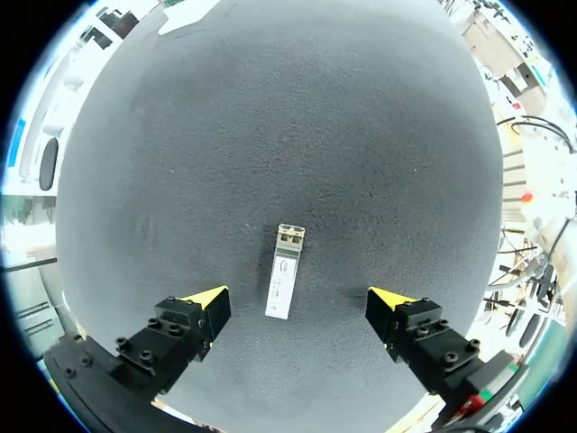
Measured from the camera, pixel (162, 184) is 11.0 cm away.
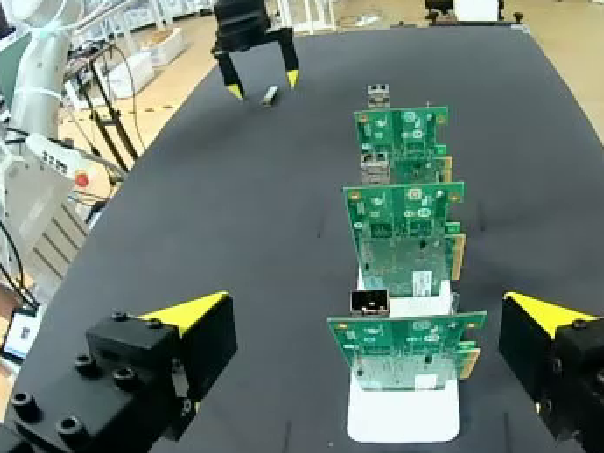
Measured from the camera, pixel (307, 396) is 27.0 cm away.
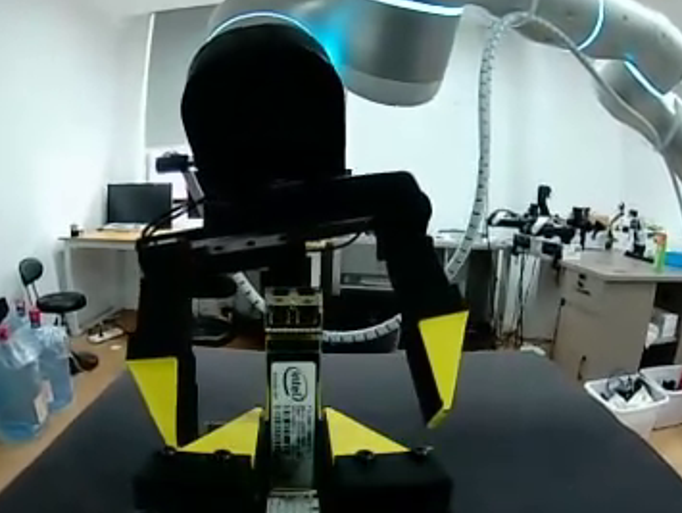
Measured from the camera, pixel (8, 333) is 126.6 cm away.
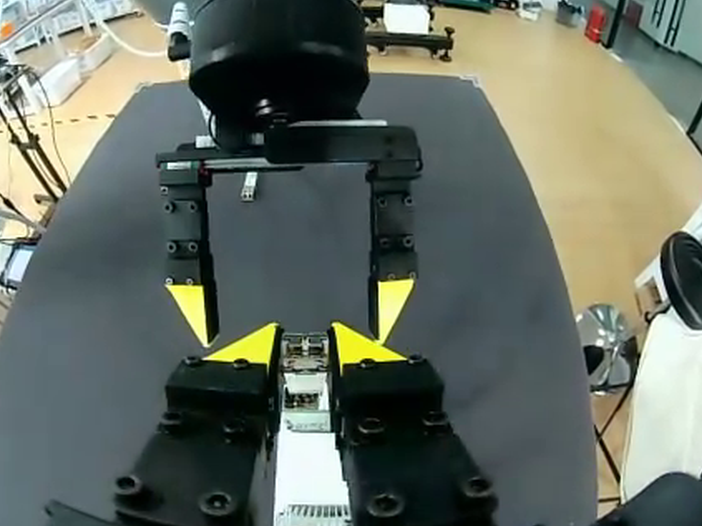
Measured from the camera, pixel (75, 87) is 201.5 cm away.
